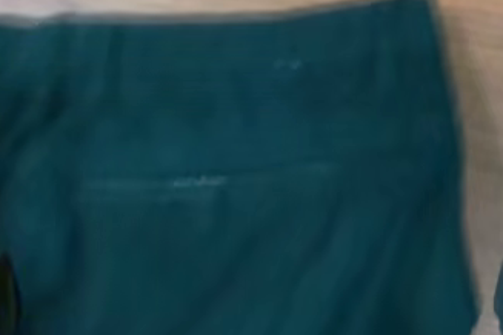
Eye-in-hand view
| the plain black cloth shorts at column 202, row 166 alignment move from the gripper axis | left by 34 mm and down by 65 mm |
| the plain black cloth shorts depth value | 253 mm |
